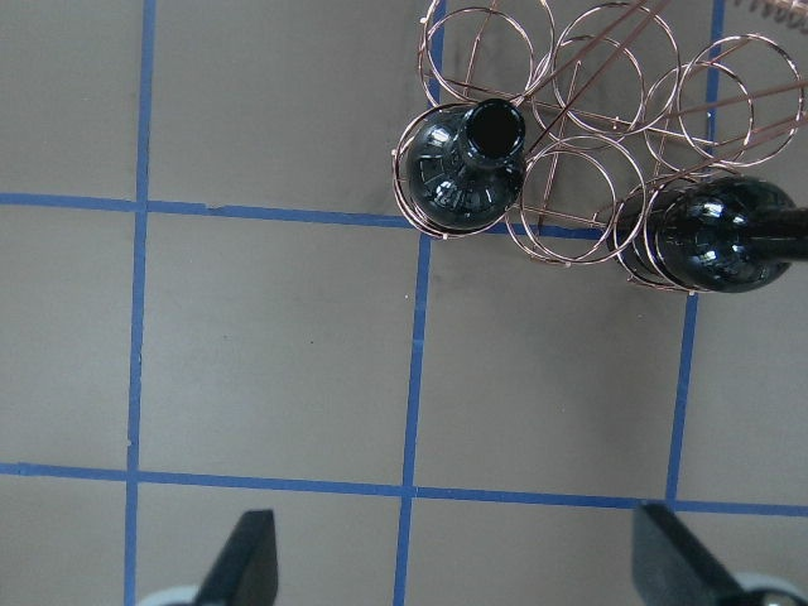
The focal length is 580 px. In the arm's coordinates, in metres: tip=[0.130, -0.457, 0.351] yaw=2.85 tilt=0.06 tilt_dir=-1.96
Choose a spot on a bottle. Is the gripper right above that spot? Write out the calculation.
Bottle: pixel (467, 150)
Spot straight below the gripper: (419, 357)
Gap right in the picture ≈ 0.016 m
Gap up in the picture ≈ 0.123 m
Picture right, in the arm's axes = (cos(yaw), sin(yaw)) = (cos(2.85), sin(2.85)) = (-0.958, 0.287)
Picture up, in the arm's axes = (-sin(yaw), cos(yaw)) = (-0.287, -0.958)
Move = gap right × picture right + gap up × picture up = 0.016 × (-0.958, 0.287) + 0.123 × (-0.287, -0.958) = (-0.051, -0.113) m
New position = tip + move = (0.130, -0.457) + (-0.051, -0.113) = (0.079, -0.570) m
Distance to move = √((-0.051)² + (-0.113)²) = 0.124 m
Lined up (within 0.02 m)? 0.124 ≥ 0.02, so no
